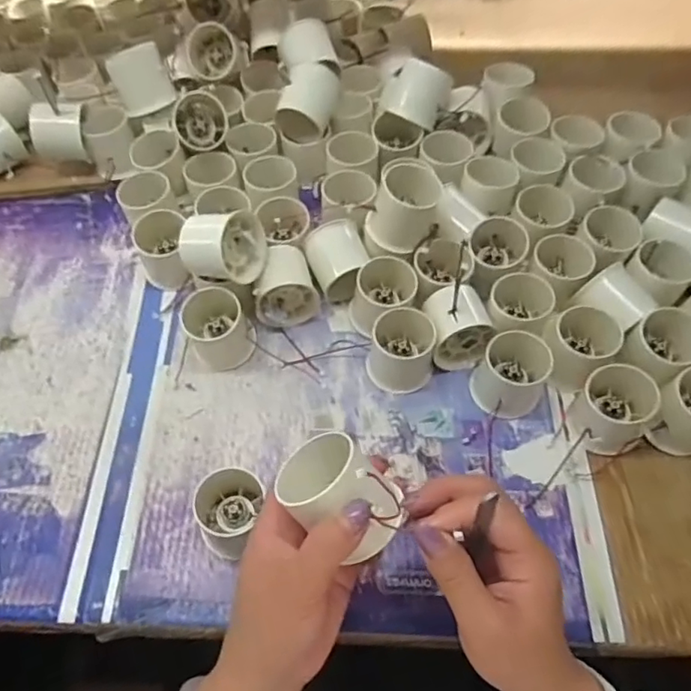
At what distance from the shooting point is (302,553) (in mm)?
270

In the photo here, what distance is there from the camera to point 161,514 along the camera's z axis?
42.2 cm

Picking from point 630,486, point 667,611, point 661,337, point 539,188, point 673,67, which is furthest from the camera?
point 673,67

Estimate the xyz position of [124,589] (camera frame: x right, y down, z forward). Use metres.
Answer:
(-0.163, 0.181, 0.387)

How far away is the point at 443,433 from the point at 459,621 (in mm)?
200

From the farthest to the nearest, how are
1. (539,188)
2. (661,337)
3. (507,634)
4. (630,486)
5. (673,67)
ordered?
(673,67)
(539,188)
(661,337)
(630,486)
(507,634)

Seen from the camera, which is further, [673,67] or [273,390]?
[673,67]

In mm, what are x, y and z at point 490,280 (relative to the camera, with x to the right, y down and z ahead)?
(121, -50, 499)

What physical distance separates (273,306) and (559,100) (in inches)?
19.12

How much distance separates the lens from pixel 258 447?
0.46 m

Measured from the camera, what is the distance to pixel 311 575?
0.870ft

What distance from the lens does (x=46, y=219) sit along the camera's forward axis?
61.0cm

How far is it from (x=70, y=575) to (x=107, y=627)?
5.1 cm

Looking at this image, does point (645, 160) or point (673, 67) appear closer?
point (645, 160)

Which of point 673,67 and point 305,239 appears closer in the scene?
point 305,239

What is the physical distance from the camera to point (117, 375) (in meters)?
0.49

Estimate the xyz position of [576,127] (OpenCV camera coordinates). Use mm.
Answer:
(231, -213, 618)

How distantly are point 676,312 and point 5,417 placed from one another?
1.845 ft

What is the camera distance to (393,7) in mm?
729

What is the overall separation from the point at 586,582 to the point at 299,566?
0.782 ft

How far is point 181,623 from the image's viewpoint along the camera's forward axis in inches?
14.74

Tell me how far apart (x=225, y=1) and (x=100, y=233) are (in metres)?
0.29

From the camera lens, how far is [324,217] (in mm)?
557
